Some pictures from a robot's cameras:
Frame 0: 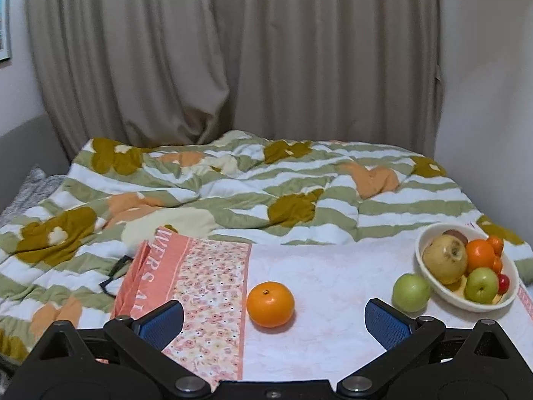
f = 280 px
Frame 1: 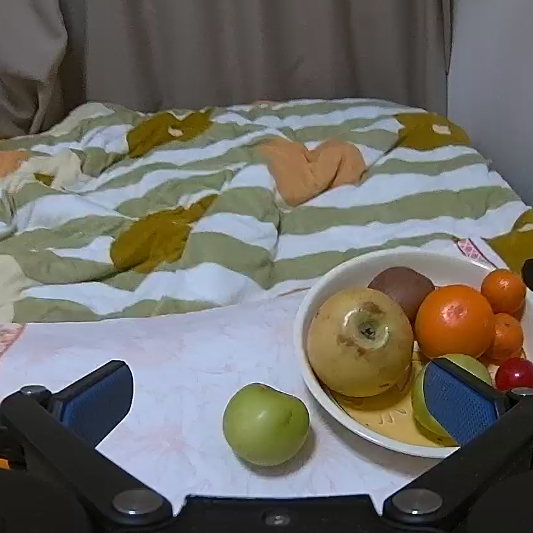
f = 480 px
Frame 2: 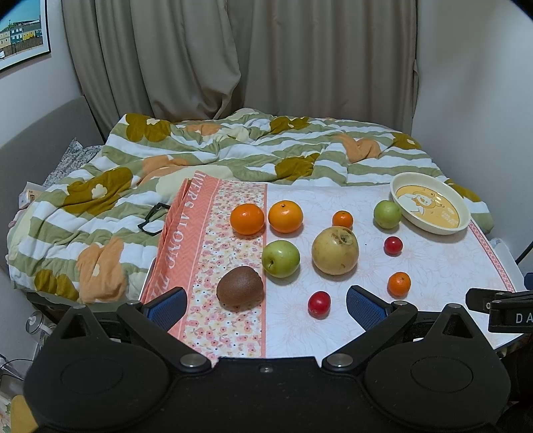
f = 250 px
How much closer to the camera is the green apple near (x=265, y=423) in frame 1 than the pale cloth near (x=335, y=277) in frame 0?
14.3 cm
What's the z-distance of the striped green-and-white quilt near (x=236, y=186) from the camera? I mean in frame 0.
95.1 cm
